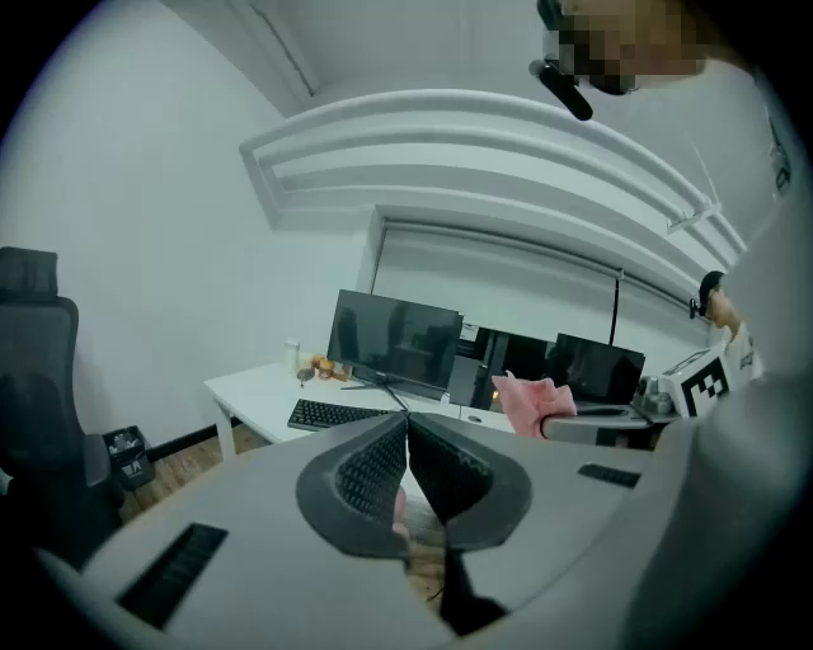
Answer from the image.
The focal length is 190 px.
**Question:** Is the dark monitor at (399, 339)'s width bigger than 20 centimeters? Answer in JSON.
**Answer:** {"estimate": true}

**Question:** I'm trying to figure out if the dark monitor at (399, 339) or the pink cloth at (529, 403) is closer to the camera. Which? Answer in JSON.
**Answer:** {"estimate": "pink cloth"}

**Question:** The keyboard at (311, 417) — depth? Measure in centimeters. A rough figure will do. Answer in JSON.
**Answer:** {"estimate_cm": 57}

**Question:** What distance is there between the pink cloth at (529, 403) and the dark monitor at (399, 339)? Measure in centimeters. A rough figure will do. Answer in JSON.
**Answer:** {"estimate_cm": 71}

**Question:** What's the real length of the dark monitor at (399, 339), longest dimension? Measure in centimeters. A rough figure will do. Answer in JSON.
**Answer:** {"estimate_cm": 60}

